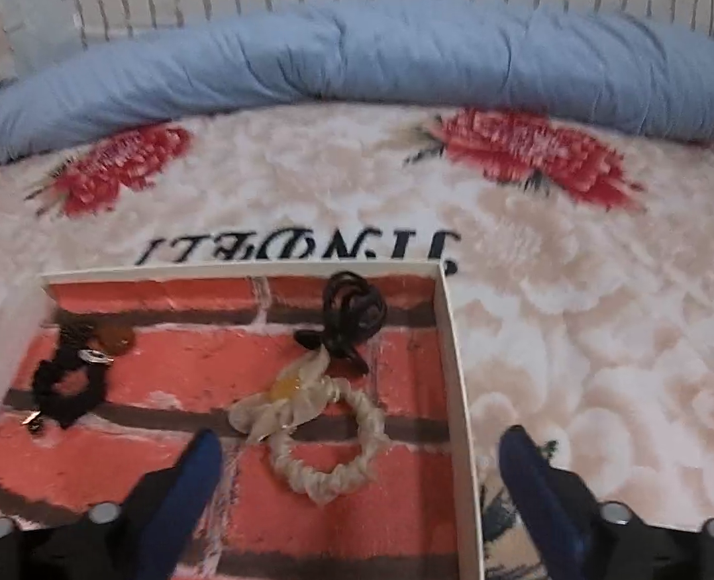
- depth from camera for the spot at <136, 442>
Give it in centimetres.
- 20.5 cm
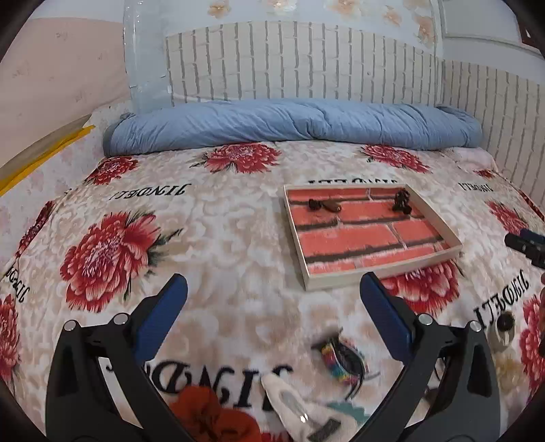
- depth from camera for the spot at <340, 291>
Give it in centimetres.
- 27.7 cm
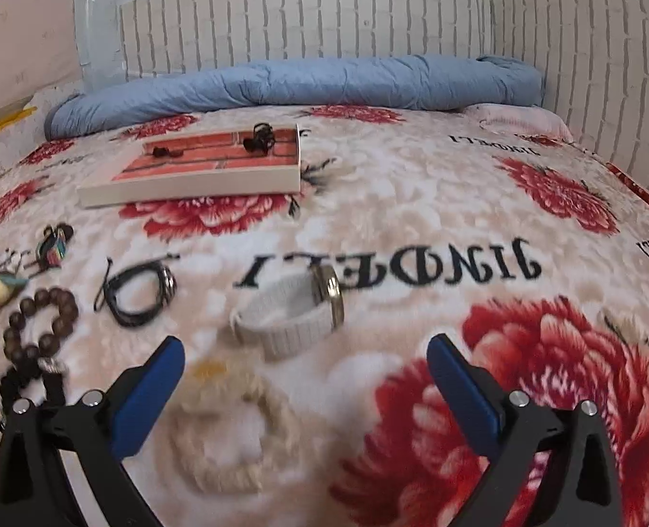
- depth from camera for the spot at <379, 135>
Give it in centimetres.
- 53.7 cm
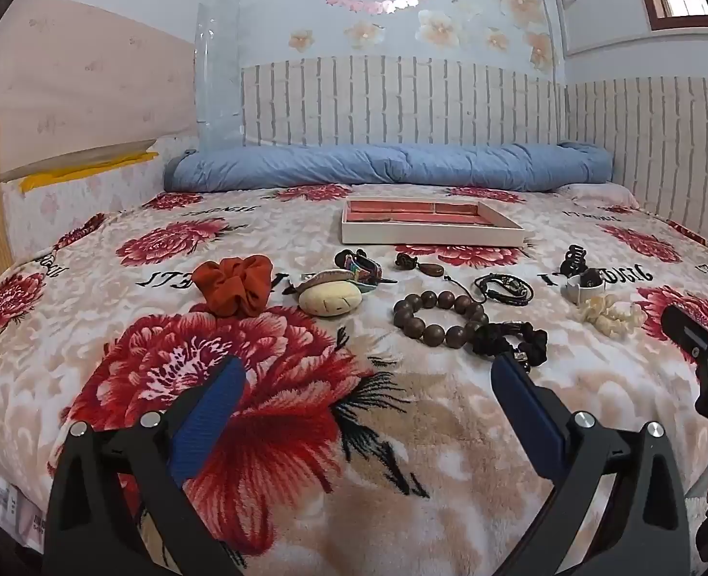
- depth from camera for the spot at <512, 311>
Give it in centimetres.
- 28.8 cm
